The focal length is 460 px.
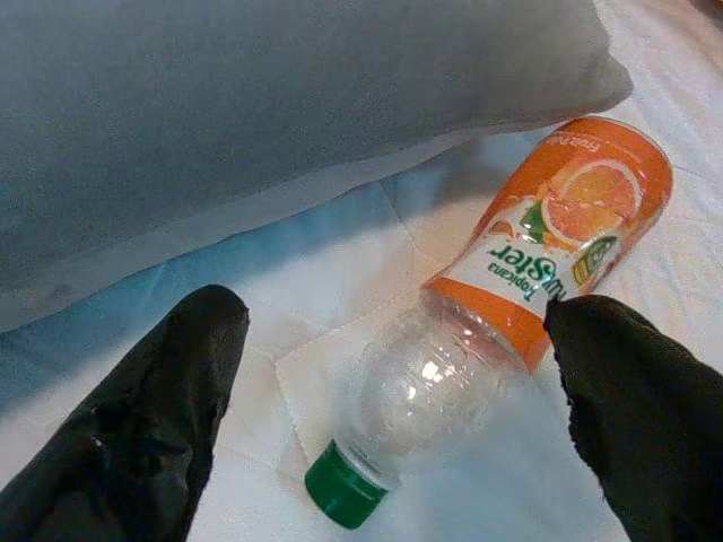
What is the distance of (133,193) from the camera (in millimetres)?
132

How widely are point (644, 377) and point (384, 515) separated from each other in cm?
13.5

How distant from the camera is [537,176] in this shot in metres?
0.17

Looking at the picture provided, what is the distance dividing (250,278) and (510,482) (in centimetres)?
13.9

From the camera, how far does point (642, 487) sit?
0.07 m

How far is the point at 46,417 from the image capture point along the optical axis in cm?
19.3

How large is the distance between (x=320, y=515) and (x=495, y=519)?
2.65 inches

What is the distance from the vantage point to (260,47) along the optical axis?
12.4cm

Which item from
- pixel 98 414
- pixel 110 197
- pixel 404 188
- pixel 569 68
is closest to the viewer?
pixel 98 414

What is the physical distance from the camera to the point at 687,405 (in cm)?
6.3

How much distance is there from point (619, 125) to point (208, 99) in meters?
0.15

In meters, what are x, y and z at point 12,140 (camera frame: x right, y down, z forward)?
(-0.085, -0.031, 0.110)

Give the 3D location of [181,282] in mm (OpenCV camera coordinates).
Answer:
(-84, 7, 211)

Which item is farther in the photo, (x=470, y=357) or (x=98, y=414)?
(x=470, y=357)

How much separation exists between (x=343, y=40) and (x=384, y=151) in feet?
0.14

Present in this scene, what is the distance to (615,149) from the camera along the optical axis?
167 millimetres

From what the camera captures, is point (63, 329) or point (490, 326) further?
point (63, 329)

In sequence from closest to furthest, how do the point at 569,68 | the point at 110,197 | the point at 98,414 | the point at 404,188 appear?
the point at 98,414 → the point at 110,197 → the point at 569,68 → the point at 404,188

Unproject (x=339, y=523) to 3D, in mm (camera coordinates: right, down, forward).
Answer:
(-8, 95, 169)

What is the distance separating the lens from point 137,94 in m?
0.12

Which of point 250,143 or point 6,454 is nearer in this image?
point 250,143

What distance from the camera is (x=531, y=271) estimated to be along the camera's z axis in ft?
0.51

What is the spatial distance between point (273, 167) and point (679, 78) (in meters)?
0.24
